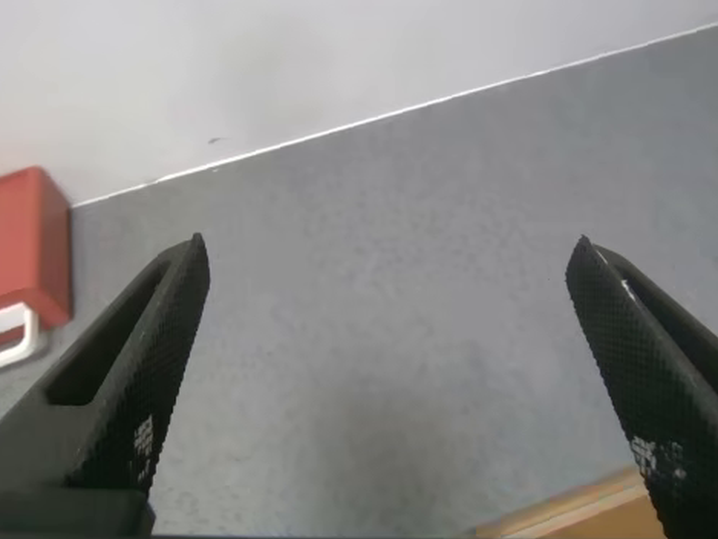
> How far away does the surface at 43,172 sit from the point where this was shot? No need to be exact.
I'd say 64 centimeters.
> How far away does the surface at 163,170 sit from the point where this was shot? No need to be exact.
I'd say 71 centimeters.
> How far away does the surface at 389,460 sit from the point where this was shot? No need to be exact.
I'd say 46 centimeters.
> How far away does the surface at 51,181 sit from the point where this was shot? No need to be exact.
I'd say 65 centimeters.
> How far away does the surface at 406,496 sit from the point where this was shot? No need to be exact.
I'd say 44 centimeters.
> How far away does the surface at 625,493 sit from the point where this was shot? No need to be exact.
I'd say 42 centimeters.
